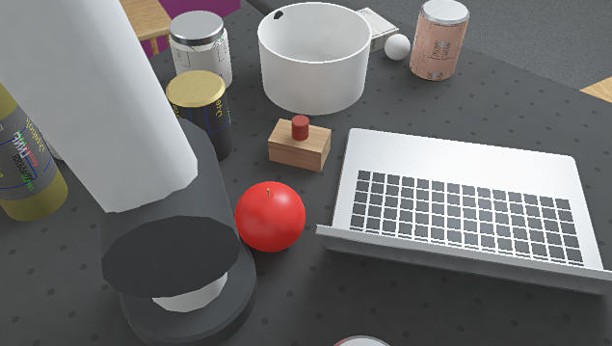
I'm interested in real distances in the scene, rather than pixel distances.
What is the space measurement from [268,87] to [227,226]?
40.9 centimetres

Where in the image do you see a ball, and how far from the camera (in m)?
[397, 46], 0.802 m

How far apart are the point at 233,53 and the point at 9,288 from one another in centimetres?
50.2

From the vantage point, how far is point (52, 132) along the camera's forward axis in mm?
295

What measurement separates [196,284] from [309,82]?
366 millimetres

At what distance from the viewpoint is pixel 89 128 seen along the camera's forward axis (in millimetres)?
291

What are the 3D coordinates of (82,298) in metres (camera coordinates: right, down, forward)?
(-0.242, 0.136, 0.523)

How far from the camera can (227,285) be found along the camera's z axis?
0.496 metres

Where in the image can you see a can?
[439,39]

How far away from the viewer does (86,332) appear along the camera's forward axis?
19.57 inches

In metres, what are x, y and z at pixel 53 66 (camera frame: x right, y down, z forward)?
(-0.135, -0.057, 0.257)

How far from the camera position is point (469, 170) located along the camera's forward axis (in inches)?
25.25

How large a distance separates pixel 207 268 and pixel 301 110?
1.237 ft

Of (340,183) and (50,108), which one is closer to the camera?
(50,108)

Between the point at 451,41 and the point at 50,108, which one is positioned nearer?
the point at 50,108

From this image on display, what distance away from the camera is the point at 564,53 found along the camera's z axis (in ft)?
8.256

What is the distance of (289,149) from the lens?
25.20 inches

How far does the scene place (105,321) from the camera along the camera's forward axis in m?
0.505

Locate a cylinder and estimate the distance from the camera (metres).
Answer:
(300, 127), 0.621 metres

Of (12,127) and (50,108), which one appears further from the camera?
(12,127)
